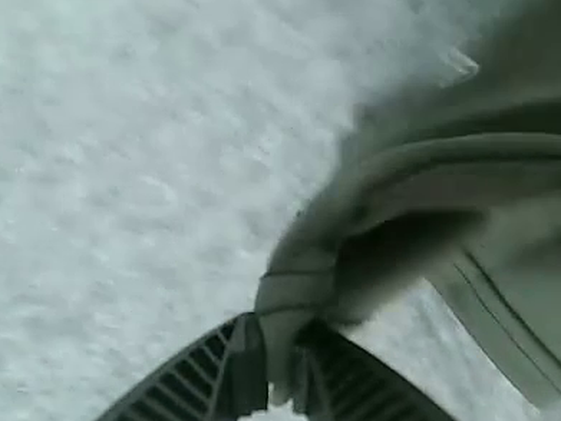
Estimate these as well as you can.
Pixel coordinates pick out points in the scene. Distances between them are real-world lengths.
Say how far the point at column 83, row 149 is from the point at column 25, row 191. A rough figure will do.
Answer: approximately 41 millimeters
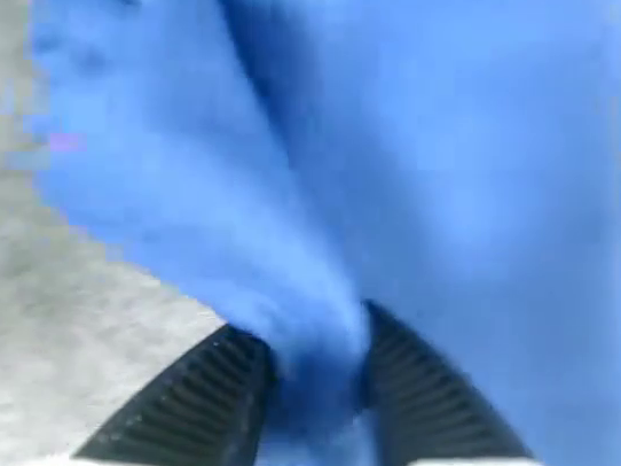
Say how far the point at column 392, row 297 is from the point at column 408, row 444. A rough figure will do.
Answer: approximately 65 millimeters
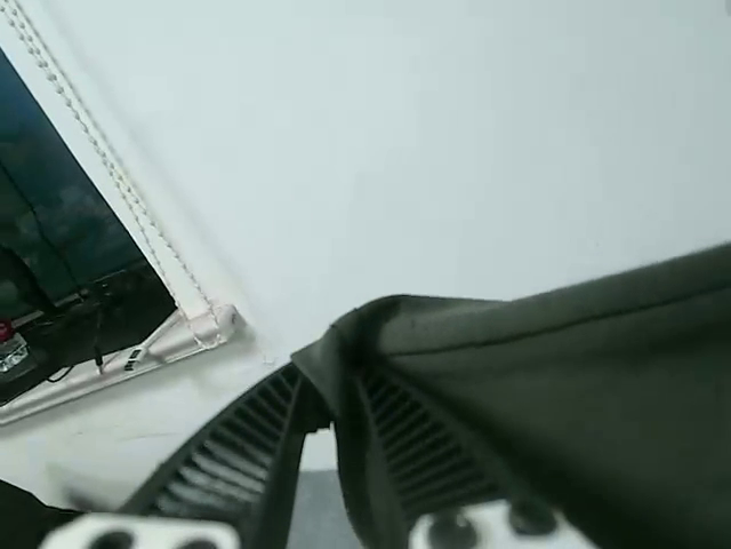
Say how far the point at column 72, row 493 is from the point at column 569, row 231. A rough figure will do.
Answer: approximately 847 millimeters
